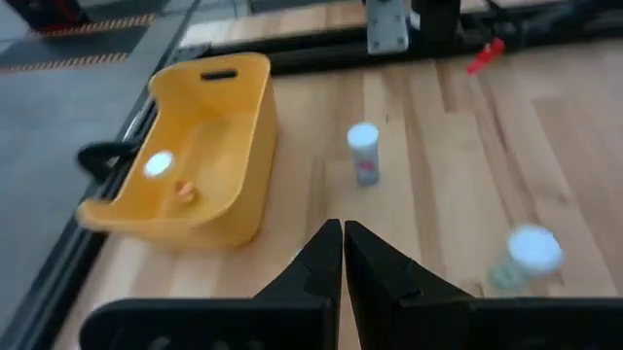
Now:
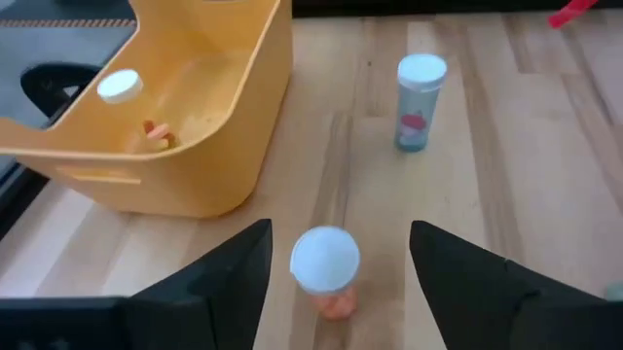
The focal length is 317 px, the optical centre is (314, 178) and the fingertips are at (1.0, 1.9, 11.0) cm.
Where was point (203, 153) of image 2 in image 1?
[228, 215]
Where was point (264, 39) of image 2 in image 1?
[258, 116]
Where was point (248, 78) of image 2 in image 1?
[251, 150]
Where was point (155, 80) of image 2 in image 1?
[175, 146]
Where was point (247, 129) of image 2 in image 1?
[252, 190]
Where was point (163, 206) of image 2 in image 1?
[201, 246]
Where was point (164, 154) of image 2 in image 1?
[206, 220]
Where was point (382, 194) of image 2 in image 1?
[349, 218]
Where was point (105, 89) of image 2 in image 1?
[150, 172]
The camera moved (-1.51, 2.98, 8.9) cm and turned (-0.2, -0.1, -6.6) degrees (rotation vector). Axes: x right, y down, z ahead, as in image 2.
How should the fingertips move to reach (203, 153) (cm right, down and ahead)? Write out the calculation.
In image 1: (228, 215)
Lens distortion: small
With the camera's turn undone = (228, 215) rotated by (0.2, 0.1, 6.6) degrees = (225, 204)
Parallax in y = 204 − 153 = 51 px
Pixels from centre = 204 − 178 = 26 px
Depth = (focal length × move down − pixels from centre × move ahead) / parallax = (317 × 2.98 − 26 × 8.9) / 51 = (944.66 − 231.4) / 51 = 713.26 / 51 = 14.0 cm
Right of the camera = (x − centre x) × depth / focal length = (203 − 314) × 14.0 / 317 = -4.9 cm
Down from the camera = (y − centre y) × depth / focal length = (153 − 178) × 14.0 / 317 = -1.1 cm
Offset = (right, down, depth) − fingertips = (-4.9, -1.1, 14.0) − (1.0, 1.9, 11.0) = (-5.9, -3.0, 3.0) cm
Between the fingers? no
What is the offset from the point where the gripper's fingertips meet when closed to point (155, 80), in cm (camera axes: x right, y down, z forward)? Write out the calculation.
In image 1: (175, 146)
Lens distortion: small
With the camera's turn undone = (175, 146) rotated by (0.2, 0.1, 6.6) degrees = (180, 129)
Parallax in y = 129 − 80 = 49 px
Pixels from centre = 129 − 178 = -49 px
Depth = (focal length × move down − pixels from centre × move ahead) / parallax = (317 × 2.98 − (-49) × 8.9) / 49 = (944.66 − (-436.1)) / 49 = 1380.76 / 49 = 28.2 cm
Right of the camera ≈ -14.3 cm
Down from the camera ≈ -8.8 cm
Offset = (right, down, depth) − fingertips = (-14.3, -8.8, 28.2) − (1.0, 1.9, 11.0) = (-15.3, -10.7, 17.2) cm
Between the fingers? no
